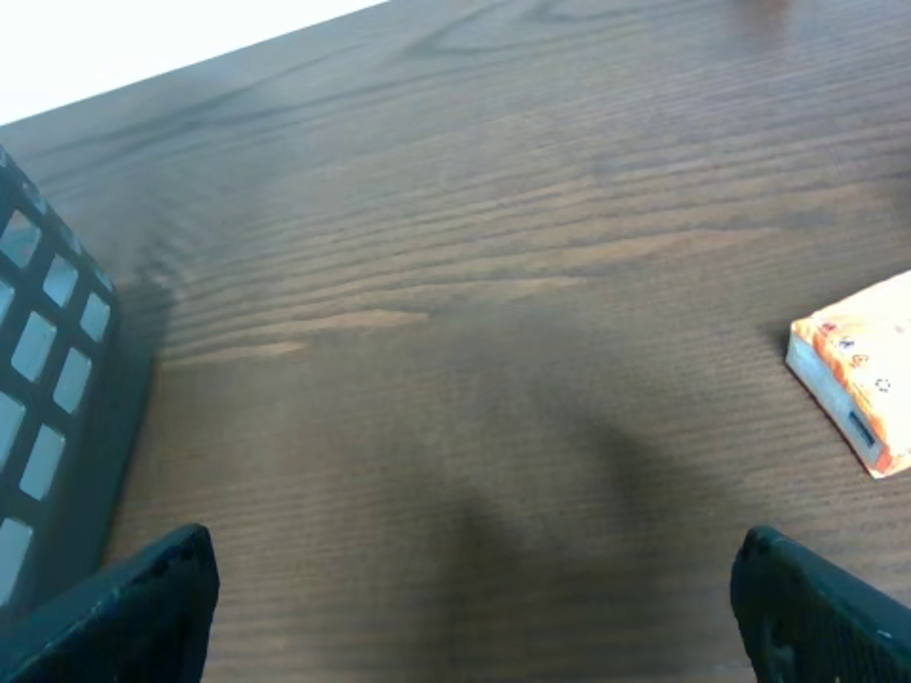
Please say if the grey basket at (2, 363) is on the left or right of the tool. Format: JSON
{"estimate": "left"}
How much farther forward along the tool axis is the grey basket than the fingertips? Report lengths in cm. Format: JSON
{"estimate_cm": 11.5}
